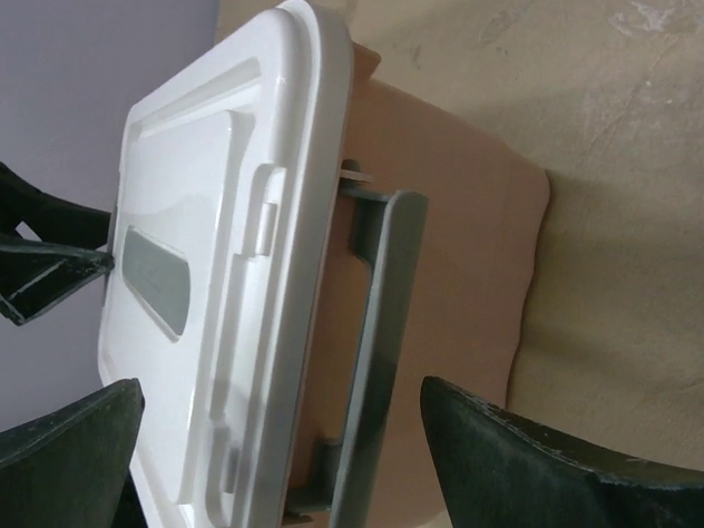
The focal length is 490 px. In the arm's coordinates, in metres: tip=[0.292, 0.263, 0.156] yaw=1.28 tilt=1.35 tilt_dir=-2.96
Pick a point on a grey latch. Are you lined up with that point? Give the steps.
Grey latch: pixel (383, 328)
Where the gripper would land if it went straight down: (277, 385)
Offset right in the image ≈ 0.034 m
Offset up in the image ≈ 0.013 m
Image right, in the arm's axes = (cos(yaw), sin(yaw)) = (cos(1.28), sin(1.28)) = (0.287, 0.958)
Image up, in the arm's axes = (-sin(yaw), cos(yaw)) = (-0.958, 0.287)
Move = offset right * image right + offset up * image up = 0.034 * (0.287, 0.958) + 0.013 * (-0.958, 0.287) = (-0.003, 0.036) m
Goal = tip + move = (0.292, 0.263) + (-0.003, 0.036) = (0.289, 0.299) m
Length of the move = sqrt((-0.003)^2 + 0.036^2) = 0.036 m
Lined up (within 0.02 m)? 0.036 >= 0.02, so no
